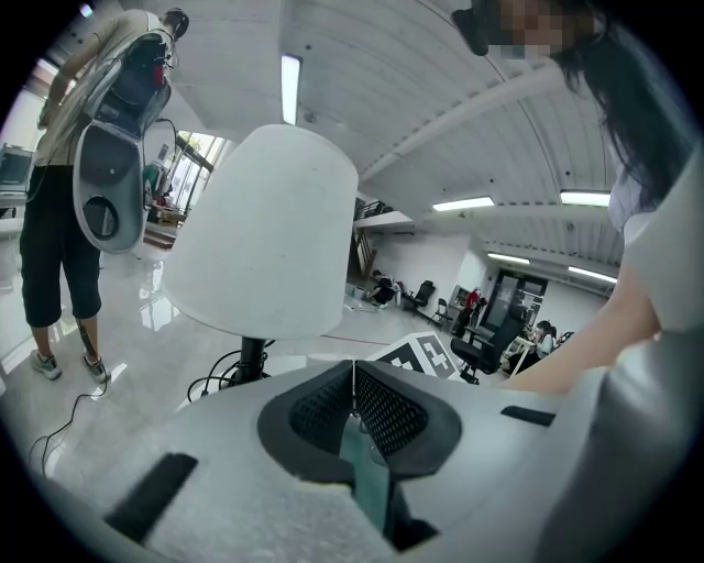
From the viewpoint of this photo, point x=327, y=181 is 0.12 m away.
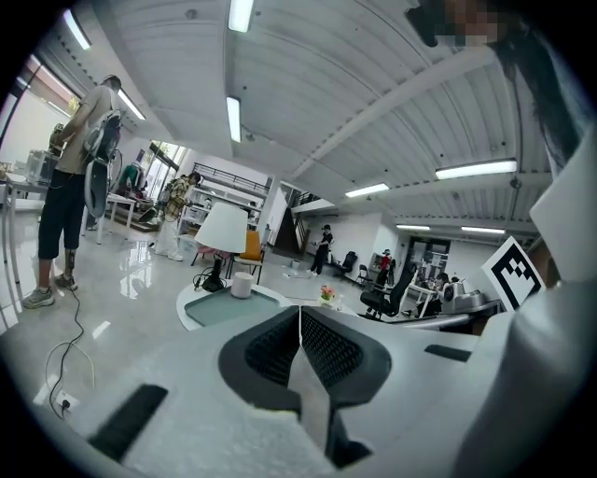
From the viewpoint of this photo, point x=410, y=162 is 2.01 m away.
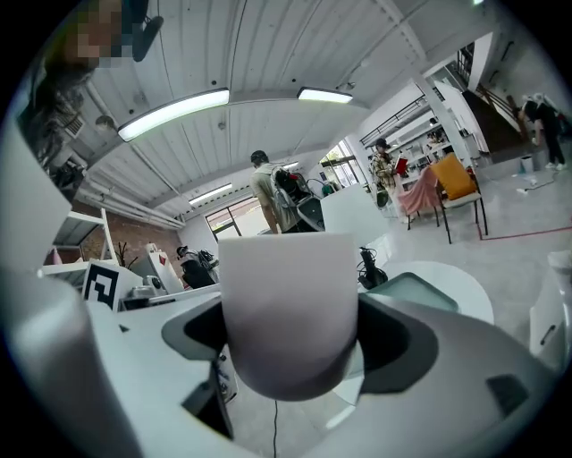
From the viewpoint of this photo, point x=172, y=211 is 3.37 m away.
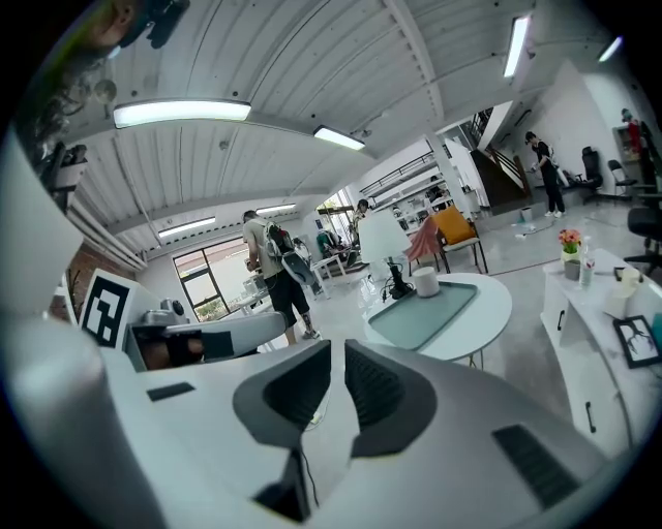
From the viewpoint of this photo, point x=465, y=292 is 0.43 m away.
